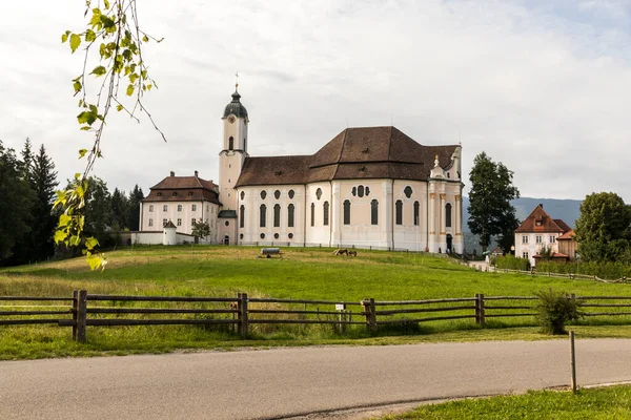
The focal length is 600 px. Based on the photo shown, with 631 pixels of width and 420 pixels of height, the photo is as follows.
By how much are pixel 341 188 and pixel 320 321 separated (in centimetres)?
6070

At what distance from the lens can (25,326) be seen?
48.3 ft

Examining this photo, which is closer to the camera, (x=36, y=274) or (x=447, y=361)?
(x=447, y=361)

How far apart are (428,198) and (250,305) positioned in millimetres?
58988

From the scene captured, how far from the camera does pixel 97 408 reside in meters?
7.98

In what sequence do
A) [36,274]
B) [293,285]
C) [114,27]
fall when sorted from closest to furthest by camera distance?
[114,27] < [293,285] < [36,274]

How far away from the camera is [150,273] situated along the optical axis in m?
44.8

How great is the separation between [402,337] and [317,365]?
651 centimetres

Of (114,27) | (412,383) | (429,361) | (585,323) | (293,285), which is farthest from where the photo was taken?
(293,285)

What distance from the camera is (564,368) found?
1241 centimetres

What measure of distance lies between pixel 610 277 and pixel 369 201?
32.5 m

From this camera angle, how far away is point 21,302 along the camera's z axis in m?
20.6

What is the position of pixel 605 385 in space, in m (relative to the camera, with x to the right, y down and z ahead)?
(4.98, 3.03, 10.41)

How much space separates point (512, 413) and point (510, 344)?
8.34 metres

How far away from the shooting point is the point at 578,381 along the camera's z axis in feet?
36.4

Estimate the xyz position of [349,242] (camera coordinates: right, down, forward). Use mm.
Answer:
(4334, 4067, 76688)

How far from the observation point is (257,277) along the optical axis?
134 ft

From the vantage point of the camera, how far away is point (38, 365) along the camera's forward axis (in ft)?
35.8

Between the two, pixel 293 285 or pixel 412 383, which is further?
pixel 293 285

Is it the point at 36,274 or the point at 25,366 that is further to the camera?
the point at 36,274

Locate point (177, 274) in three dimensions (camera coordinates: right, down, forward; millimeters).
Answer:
(-9975, 4665, 43625)

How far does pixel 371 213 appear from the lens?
7675 cm

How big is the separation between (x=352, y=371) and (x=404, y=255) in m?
55.7
